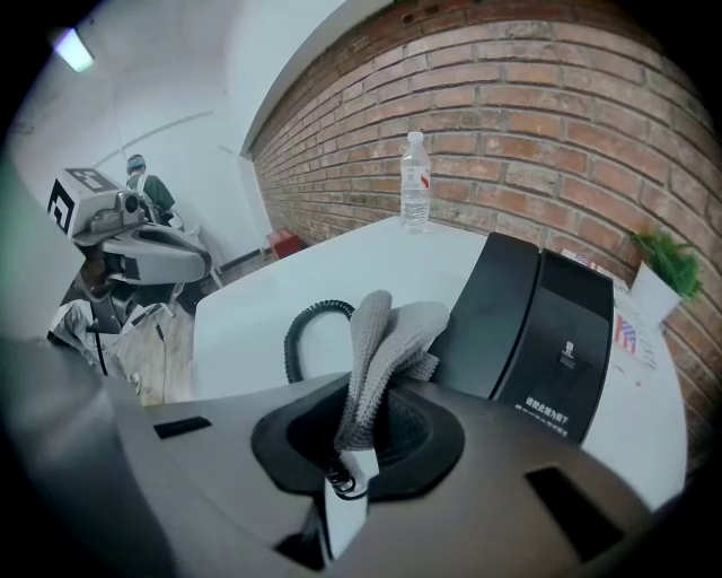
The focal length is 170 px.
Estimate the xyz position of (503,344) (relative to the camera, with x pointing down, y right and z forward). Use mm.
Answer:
(36, 89, 86)

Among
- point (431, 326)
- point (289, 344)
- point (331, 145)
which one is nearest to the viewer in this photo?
point (431, 326)

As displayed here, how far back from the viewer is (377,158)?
497 mm

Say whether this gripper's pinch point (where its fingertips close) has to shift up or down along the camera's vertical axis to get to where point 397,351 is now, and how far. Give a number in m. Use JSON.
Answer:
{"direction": "up", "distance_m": 0.018}

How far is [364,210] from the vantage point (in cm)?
66.9

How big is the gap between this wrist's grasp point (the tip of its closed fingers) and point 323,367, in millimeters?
60

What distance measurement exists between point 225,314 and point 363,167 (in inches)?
24.99

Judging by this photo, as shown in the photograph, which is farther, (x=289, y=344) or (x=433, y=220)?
(x=433, y=220)

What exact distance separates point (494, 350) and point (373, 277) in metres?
0.205

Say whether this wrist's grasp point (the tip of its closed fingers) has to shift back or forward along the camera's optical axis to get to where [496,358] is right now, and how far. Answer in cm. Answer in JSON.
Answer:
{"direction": "back", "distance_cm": 2.3}

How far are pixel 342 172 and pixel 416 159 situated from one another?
0.472m

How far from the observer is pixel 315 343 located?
0.176 m

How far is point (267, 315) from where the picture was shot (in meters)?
0.224

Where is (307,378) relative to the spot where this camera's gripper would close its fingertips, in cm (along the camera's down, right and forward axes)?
(3.2, -4.4, 3.8)

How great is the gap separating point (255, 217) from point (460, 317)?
2.747 meters

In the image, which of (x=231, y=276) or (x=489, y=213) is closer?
(x=489, y=213)

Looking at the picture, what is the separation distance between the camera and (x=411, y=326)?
0.336 ft

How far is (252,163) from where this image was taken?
1715 mm

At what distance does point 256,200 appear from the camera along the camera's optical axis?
78.54 inches

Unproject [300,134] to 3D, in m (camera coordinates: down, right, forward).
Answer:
(-0.855, -0.343, 0.731)

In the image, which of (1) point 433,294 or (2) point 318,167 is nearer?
(1) point 433,294

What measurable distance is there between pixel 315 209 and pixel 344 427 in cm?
110.9

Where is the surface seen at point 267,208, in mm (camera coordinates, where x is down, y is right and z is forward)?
(-1044, -1234, 1948)

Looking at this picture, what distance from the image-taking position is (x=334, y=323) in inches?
7.74

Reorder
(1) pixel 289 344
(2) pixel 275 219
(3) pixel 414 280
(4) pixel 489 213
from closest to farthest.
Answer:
(1) pixel 289 344, (3) pixel 414 280, (4) pixel 489 213, (2) pixel 275 219

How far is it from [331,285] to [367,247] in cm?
14.2

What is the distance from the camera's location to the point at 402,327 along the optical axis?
103mm
